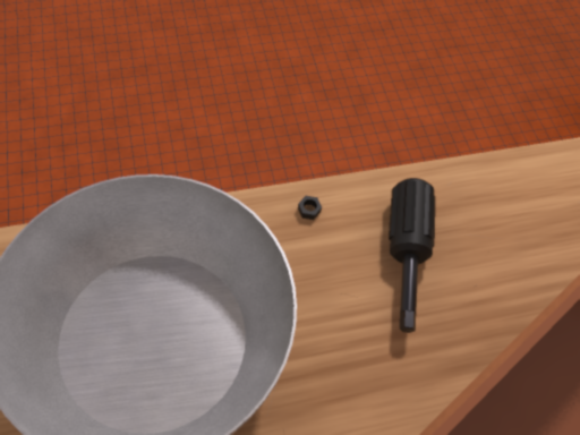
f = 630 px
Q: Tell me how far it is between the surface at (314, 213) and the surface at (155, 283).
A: 0.103 meters.
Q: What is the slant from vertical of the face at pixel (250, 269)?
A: 32°.
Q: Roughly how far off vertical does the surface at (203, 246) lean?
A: 37°.
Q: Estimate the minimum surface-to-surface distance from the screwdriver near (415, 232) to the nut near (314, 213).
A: 0.041 meters.
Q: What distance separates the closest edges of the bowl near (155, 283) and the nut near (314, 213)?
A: 0.055 meters.
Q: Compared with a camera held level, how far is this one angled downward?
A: 60°.
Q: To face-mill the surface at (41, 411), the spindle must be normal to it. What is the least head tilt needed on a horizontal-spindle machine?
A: 30°.
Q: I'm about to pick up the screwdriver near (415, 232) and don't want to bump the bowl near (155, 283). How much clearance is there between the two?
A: 0.068 meters.
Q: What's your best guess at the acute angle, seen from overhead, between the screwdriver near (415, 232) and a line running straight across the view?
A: 82°.
